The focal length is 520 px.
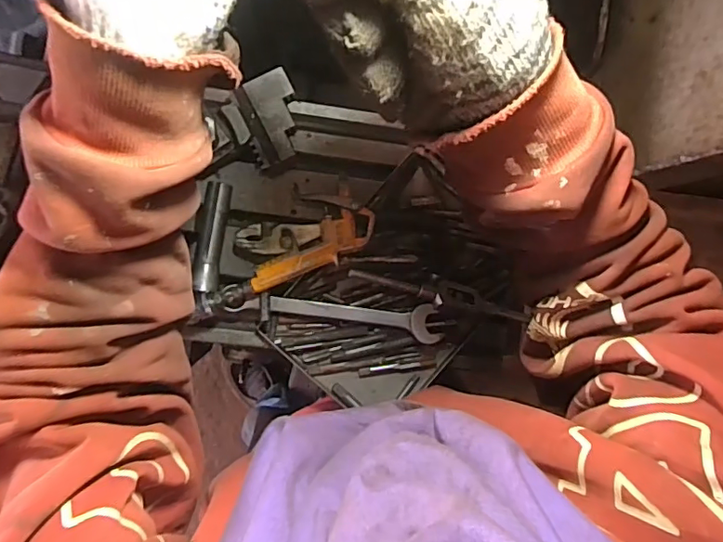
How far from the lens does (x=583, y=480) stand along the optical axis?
0.296m

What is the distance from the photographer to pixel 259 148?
0.491 m

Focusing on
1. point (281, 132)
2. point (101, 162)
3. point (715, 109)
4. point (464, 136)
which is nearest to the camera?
point (101, 162)

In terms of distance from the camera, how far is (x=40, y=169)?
0.737ft

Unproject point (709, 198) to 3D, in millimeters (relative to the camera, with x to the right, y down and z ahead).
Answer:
(980, -205, 1475)

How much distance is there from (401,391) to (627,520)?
27.2 cm

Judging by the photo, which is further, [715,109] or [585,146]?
[715,109]

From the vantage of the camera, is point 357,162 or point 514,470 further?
point 357,162

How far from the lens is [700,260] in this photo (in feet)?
5.062

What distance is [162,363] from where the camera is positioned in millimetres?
315

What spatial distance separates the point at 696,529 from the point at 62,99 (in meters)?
0.335

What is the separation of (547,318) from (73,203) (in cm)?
28.7

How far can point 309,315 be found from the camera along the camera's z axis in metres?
0.502

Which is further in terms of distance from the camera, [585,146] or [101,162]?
[585,146]

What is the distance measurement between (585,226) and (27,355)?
0.305 metres

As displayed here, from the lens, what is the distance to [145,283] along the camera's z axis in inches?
11.25

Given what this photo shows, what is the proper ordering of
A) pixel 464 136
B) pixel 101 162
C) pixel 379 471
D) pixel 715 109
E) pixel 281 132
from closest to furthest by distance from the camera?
pixel 101 162 → pixel 464 136 → pixel 379 471 → pixel 281 132 → pixel 715 109

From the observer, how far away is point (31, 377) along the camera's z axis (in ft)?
0.881

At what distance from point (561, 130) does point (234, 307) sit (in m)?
0.338

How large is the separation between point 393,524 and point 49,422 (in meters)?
0.185

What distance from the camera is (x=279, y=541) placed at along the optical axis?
0.249m

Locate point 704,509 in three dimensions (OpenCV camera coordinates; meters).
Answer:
(0.154, 0.107, 0.235)

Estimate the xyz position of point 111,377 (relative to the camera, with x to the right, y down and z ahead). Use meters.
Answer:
(-0.135, 0.057, 0.282)
